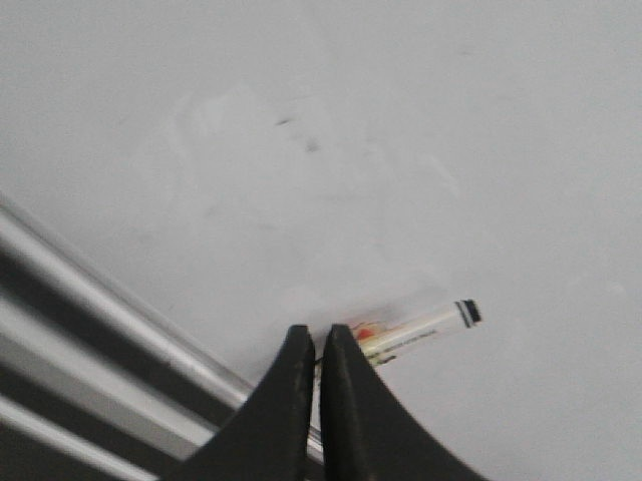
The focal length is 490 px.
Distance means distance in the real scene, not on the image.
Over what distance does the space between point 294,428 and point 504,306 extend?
0.749ft

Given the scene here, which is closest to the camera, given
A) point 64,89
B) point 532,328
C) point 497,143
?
point 64,89

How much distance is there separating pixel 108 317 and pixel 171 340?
0.108 ft

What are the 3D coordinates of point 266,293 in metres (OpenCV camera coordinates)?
(-0.027, 0.036, 0.245)

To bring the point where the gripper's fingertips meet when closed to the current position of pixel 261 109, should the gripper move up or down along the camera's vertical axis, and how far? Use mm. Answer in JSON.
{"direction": "up", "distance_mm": 78}

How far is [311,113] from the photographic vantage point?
202mm

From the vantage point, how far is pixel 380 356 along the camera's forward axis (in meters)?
0.272

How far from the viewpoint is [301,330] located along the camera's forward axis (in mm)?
106

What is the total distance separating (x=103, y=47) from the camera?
18.2 centimetres

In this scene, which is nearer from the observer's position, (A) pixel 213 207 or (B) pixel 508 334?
(A) pixel 213 207

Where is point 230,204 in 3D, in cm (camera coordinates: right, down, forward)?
(-4.1, -0.7, 21.9)

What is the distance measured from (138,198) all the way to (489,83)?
159 mm

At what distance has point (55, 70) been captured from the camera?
0.185 meters

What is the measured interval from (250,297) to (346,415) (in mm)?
172

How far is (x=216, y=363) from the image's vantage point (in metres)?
0.265

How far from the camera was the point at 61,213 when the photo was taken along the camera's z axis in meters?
0.214

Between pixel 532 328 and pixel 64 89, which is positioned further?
pixel 532 328

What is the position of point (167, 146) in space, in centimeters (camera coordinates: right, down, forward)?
(-6.3, -3.0, 20.3)

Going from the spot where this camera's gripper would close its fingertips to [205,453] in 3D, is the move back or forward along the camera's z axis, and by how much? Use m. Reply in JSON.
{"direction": "back", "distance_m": 0.050}

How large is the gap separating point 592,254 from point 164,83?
233 mm

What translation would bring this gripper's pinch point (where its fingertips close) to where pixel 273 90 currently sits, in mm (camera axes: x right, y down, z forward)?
(-19, -84, 80)

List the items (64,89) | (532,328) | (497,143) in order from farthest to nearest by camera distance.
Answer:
(532,328), (497,143), (64,89)

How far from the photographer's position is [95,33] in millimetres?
180

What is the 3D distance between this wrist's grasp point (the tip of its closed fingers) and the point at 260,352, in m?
0.156

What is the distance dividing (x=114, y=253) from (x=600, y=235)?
247 mm

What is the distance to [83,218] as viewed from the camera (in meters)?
0.216
